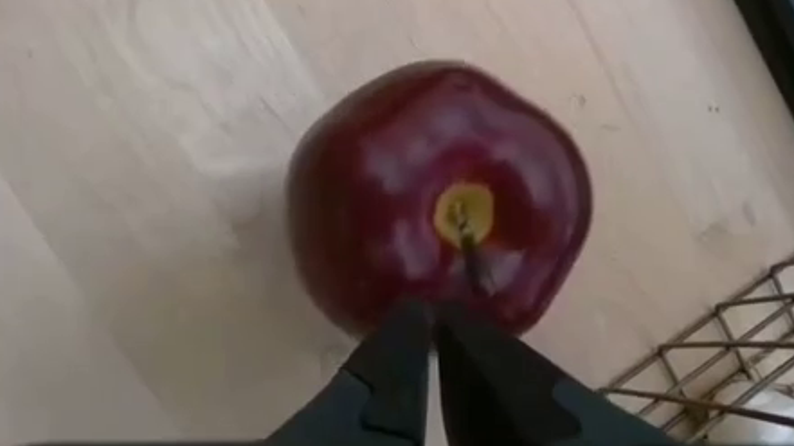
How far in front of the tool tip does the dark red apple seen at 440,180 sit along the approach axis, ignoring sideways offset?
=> 1.7 centimeters
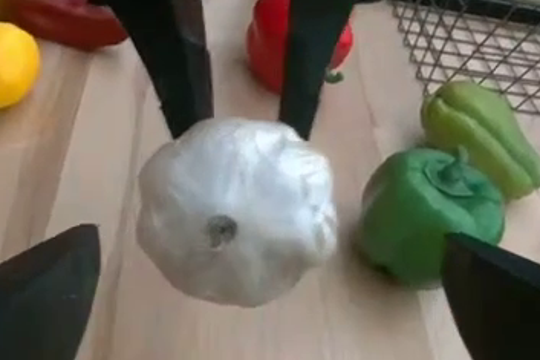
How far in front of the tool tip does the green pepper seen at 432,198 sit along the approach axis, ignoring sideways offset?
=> 14.9 centimeters
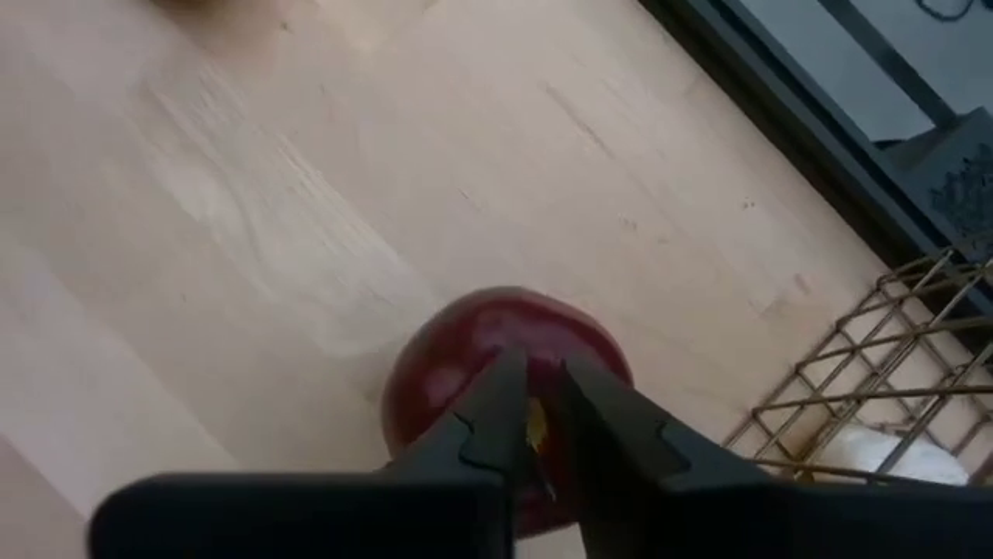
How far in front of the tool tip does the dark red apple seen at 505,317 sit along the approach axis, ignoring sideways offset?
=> 1.8 centimeters
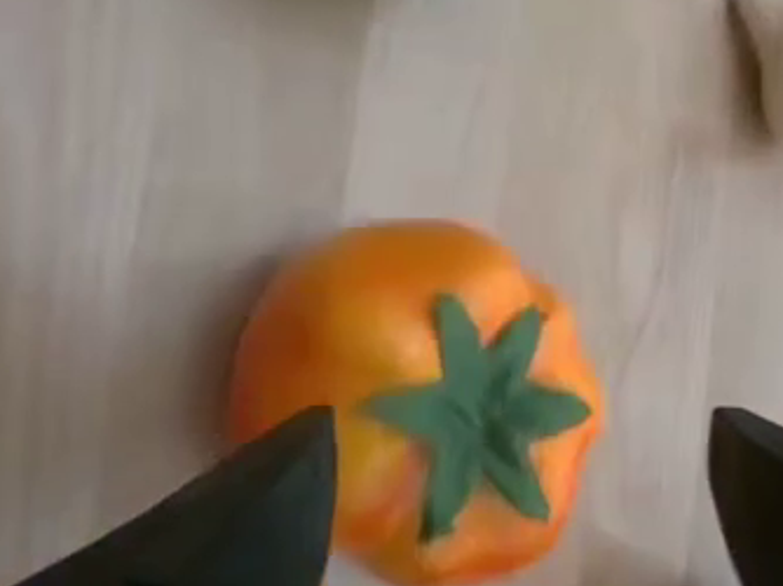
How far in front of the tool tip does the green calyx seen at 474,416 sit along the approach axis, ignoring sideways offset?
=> 3.1 centimeters
